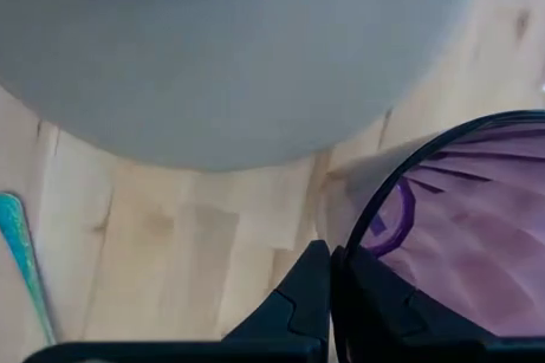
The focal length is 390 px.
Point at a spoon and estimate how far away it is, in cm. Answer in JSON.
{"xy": [23, 258], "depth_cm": 26.3}
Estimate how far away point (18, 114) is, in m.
0.250
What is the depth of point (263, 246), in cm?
28.2
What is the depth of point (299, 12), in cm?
25.9
